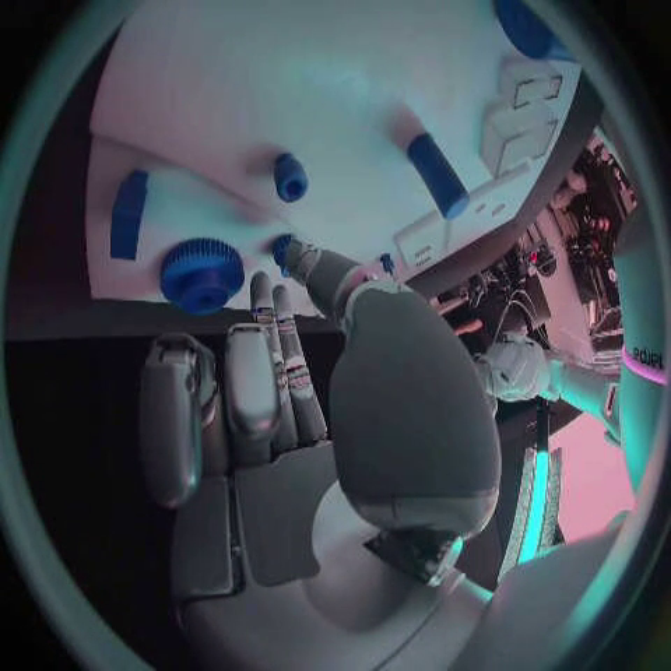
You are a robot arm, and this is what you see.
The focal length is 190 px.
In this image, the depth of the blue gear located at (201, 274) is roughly 10.3 cm.
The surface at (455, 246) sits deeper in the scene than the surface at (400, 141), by 17.7 cm.
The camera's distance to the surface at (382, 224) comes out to 14.9 cm.
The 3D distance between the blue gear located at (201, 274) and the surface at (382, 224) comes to 14.3 cm.
